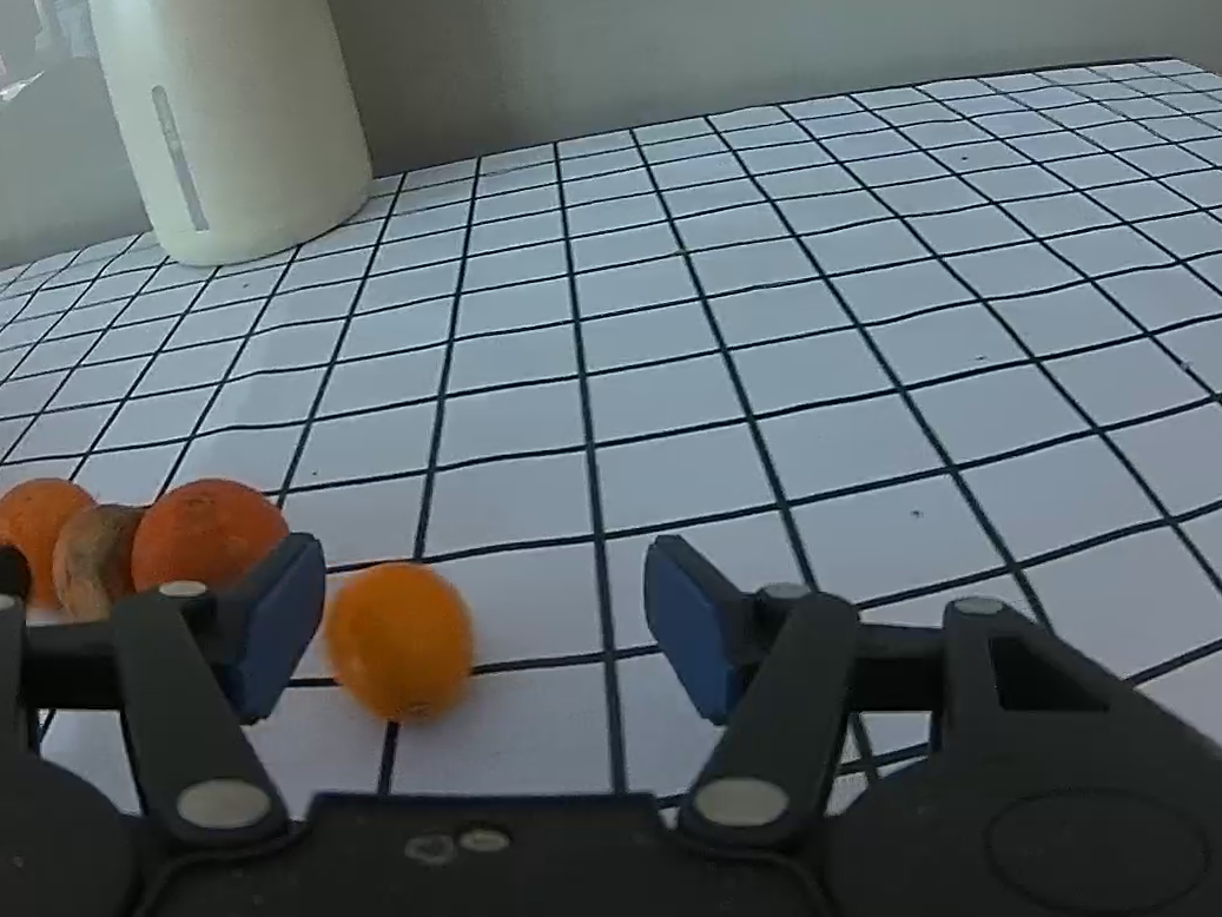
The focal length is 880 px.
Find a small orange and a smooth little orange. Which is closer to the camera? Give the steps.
Small orange: at (398, 633), depth ≈ 16.9 cm
Smooth little orange: at (25, 521), depth ≈ 22.0 cm
Comparison: 16.9 < 22.0
Closer to the camera: small orange
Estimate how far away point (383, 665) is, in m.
0.167
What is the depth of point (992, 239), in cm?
30.5
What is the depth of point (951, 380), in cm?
23.6
